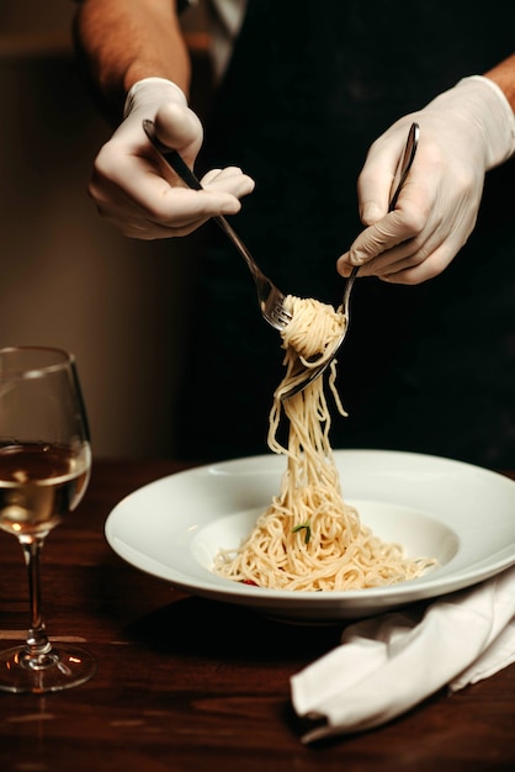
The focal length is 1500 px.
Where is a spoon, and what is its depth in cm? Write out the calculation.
Location: (355, 269)
Endpoints: (283, 400), (417, 123)
Apparent size = sqrt((417 - 283)^2 + (400 - 123)^2) = 308 px
Actual size ≈ 21.3 cm
Distance from the camera = focal length * actual size / apparent size = 1500 * 21.3 / 308 = 103.7 cm
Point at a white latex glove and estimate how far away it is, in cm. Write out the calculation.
Location: (147, 176)
Endpoints: (133, 86), (180, 234)
Apparent size = sqrt((180 - 133)^2 + (234 - 86)^2) = 155 px
Actual size ≈ 10.4 cm
Distance from the camera = focal length * actual size / apparent size = 1500 * 10.4 / 155 = 100.6 cm
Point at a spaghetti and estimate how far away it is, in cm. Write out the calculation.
Location: (311, 486)
Endpoints: (303, 301), (318, 590)
Apparent size = sqrt((318 - 303)^2 + (590 - 301)^2) = 289 px
Actual size ≈ 20.1 cm
Distance from the camera = focal length * actual size / apparent size = 1500 * 20.1 / 289 = 104.3 cm
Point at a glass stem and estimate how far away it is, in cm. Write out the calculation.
Location: (35, 599)
Endpoints: (31, 539), (37, 656)
Apparent size = sqrt((37 - 31)^2 + (656 - 539)^2) = 117 px
Actual size ≈ 6.9 cm
Distance from the camera = focal length * actual size / apparent size = 1500 * 6.9 / 117 = 88.5 cm
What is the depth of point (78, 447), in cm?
86.7
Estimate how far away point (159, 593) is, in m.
0.98
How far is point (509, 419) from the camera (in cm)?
131.9
